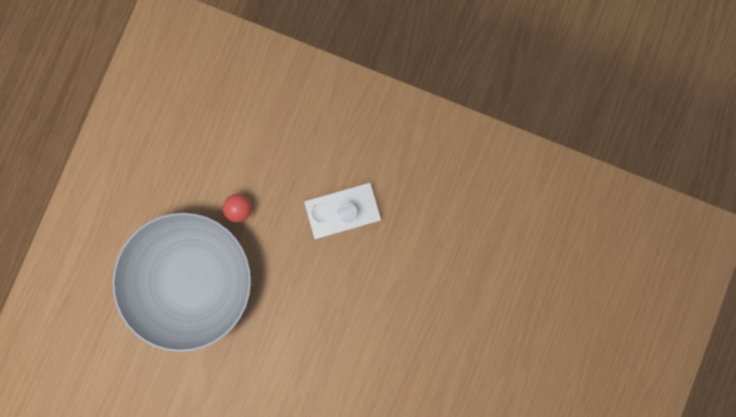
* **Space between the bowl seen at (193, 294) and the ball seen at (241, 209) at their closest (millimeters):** 19
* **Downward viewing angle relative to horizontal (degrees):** 86
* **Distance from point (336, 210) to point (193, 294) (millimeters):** 248
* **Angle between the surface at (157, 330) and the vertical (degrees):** 39
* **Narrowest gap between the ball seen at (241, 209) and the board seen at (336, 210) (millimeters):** 78
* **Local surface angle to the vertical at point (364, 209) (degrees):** 90
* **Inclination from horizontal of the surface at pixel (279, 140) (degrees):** 0
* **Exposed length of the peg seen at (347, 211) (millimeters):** 15
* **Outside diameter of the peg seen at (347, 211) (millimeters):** 30
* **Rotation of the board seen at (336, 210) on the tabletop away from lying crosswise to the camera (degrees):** 16
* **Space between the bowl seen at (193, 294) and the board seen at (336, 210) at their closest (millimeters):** 106
